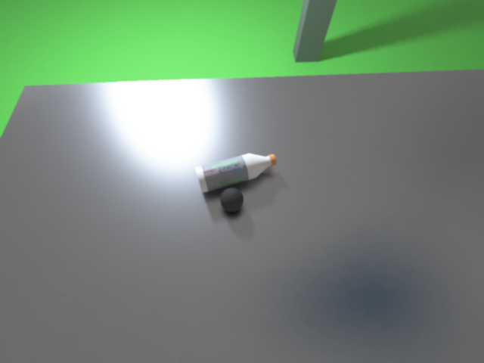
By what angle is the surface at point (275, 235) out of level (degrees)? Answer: 0°
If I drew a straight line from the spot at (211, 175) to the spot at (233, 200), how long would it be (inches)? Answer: 3.1 inches
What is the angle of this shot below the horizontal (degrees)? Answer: 62°
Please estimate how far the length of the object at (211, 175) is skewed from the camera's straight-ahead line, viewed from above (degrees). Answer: 71°
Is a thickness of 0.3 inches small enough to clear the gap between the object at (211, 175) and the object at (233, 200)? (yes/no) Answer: Yes
